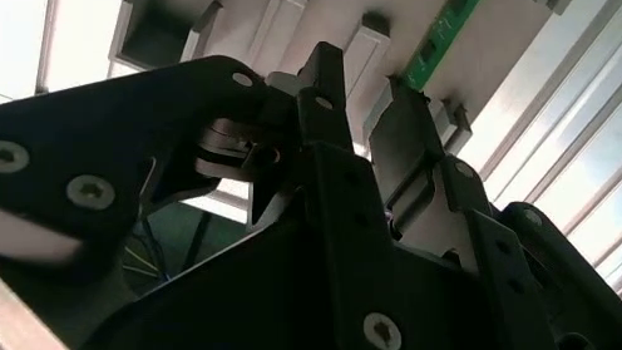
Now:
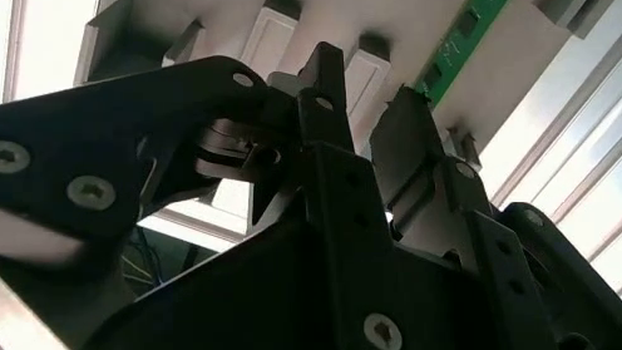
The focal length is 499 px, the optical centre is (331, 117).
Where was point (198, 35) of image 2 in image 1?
[218, 14]
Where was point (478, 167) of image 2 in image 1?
[469, 134]
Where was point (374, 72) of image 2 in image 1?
[375, 47]
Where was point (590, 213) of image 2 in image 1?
[573, 181]
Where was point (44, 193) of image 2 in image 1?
on the gripper
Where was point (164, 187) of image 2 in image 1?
on the gripper
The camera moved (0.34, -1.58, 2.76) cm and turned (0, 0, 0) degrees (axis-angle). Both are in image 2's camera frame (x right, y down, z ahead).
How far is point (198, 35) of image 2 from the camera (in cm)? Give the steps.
Same point in image 1: (218, 14)
Lens distortion: small
Corrected for the turn = (218, 14) rotated by (0, 0, 0) degrees = (218, 14)
Disparity in y = 14 - 35 = -21 px
Pixels from centre = 14 - 117 = -103 px
Depth = (focal length * move down - pixels from centre * move ahead) / disparity = (499 * (-1.58) - (-103) * 2.76) / (-21) = (-788.42 - (-284.28)) / (-21) = -504.14 / (-21) = 24.0 cm
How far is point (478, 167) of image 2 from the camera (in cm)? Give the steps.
Same point in image 1: (469, 134)
Lens distortion: small
Corrected for the turn = (469, 134) rotated by (0, 0, 0) degrees = (469, 134)
Disparity in y = 134 - 167 = -33 px
Pixels from centre = 134 - 117 = 17 px
Depth = (focal length * move down - pixels from centre * move ahead) / disparity = (499 * (-1.58) - 17 * 2.76) / (-33) = (-788.42 - 46.92) / (-33) = -835.34 / (-33) = 25.3 cm
